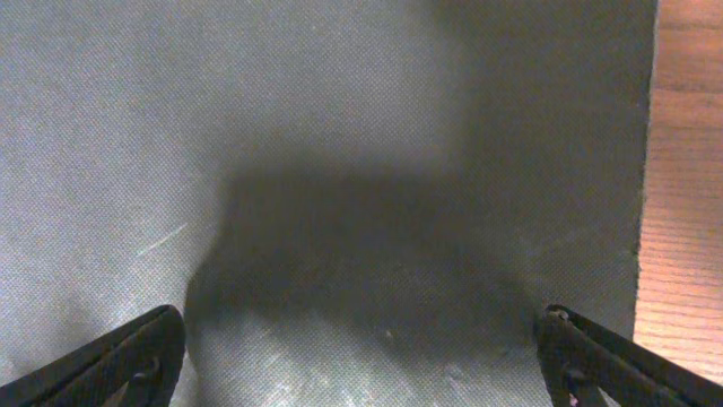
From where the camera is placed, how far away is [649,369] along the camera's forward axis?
0.200 ft

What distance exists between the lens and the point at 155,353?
0.084 m

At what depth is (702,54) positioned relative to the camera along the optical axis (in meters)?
0.176

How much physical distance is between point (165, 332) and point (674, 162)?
8.93 inches

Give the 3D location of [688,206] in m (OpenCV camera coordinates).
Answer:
(0.162, 0.002, 0.178)

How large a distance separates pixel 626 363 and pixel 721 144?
179 millimetres

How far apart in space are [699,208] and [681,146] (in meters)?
0.032

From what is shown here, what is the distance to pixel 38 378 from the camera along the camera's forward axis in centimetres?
6.0

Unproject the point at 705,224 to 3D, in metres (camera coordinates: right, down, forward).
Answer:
(0.170, 0.011, 0.178)

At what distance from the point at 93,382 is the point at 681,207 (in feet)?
0.779

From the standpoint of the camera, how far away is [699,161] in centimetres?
17.7

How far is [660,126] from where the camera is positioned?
178 millimetres

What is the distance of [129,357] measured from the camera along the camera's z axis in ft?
0.247

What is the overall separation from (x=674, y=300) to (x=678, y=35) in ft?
0.424

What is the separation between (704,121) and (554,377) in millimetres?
171

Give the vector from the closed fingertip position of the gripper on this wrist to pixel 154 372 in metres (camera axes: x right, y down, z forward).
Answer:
(-0.048, 0.005, -0.010)

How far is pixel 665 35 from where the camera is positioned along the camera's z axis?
0.579 feet

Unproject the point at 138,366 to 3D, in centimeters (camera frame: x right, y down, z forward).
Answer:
(-4.8, 3.6, 7.9)

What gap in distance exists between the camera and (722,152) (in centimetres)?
17.6
